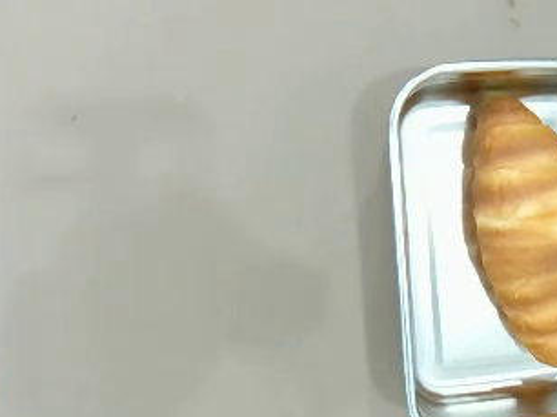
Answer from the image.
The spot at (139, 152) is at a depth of 35.5 centimetres.
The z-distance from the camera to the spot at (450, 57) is 34.2 centimetres.
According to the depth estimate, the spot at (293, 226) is 35.5 centimetres from the camera.
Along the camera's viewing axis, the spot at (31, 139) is 35.6 centimetres out.
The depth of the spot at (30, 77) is 35.3 centimetres.
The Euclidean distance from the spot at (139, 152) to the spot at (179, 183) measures 2.8 centimetres.
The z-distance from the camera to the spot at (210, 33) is 34.8 centimetres.
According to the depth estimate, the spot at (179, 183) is 35.5 centimetres from the camera.
